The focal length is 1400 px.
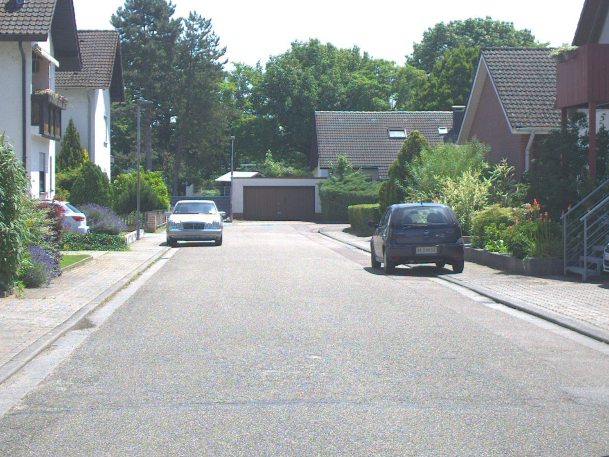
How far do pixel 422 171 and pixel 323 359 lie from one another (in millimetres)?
38677

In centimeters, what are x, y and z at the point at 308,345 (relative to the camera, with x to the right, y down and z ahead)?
(4, 117, 1418)

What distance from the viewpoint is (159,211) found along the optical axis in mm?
58923

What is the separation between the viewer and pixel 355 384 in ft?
37.0

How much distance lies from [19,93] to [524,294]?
1002 inches

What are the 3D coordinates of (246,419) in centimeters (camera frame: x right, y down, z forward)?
(-39, 128, 949)

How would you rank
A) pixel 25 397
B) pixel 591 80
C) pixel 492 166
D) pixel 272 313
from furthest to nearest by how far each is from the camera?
pixel 492 166, pixel 591 80, pixel 272 313, pixel 25 397

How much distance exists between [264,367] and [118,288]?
1036cm

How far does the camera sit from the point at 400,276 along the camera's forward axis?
26.6m

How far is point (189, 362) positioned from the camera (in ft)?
42.5

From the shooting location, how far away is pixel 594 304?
65.1 feet

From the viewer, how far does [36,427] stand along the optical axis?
931cm

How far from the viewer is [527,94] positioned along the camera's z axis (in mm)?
44061

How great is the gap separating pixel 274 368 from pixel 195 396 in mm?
1923

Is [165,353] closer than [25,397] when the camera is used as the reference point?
No

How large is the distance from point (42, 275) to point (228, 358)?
10.1 meters

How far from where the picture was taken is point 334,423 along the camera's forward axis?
9.31m

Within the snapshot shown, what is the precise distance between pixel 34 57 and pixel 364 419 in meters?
35.8

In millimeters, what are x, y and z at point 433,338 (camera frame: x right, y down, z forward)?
(1387, 1177, 15156)

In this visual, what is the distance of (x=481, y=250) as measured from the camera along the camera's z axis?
3355cm

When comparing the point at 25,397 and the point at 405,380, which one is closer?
the point at 25,397

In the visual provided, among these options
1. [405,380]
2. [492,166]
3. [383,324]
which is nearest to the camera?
[405,380]

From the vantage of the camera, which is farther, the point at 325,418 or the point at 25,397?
the point at 25,397
